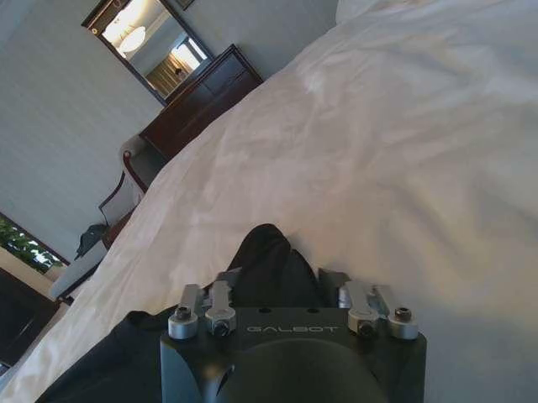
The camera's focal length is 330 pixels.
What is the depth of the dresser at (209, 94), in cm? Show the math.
Actual span ≈ 108.9 cm
Edge pixels: (150, 145), (248, 62)
Span in the image = √((248 - 150)² + (145 - 62)²) = 128 px
Distance from the camera = focal length × actual span / span in the image = 330 × 108.9 / 128 = 280.8 cm
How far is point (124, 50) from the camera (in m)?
2.884
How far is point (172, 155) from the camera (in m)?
2.902
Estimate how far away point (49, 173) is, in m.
3.369
